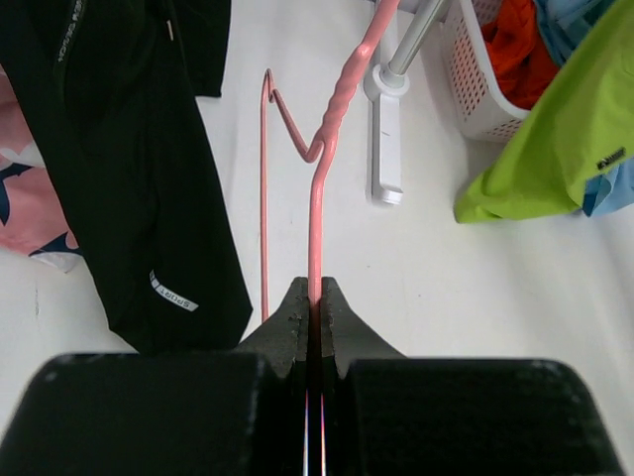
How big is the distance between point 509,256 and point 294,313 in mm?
474

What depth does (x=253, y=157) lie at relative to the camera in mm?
436

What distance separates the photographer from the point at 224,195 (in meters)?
0.409

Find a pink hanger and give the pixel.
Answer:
(317, 198)

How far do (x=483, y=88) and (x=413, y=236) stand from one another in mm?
203

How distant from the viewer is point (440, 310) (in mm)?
441

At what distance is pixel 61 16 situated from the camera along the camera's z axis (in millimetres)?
220

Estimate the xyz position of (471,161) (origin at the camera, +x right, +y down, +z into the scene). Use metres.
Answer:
(0.215, -0.120, 0.542)

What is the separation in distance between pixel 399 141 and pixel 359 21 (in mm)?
226

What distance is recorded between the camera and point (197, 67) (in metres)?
0.446

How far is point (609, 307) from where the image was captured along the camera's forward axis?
53.2 cm

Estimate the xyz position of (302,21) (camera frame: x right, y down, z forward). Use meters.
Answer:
(-0.023, -0.317, 0.537)

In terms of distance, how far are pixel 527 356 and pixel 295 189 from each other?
13.32 inches

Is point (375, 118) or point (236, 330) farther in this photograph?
point (375, 118)

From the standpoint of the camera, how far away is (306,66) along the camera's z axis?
1.670 feet

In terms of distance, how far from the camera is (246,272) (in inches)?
15.24

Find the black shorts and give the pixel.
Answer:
(129,149)

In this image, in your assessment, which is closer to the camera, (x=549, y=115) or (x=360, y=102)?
(x=549, y=115)

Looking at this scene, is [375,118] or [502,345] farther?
[375,118]
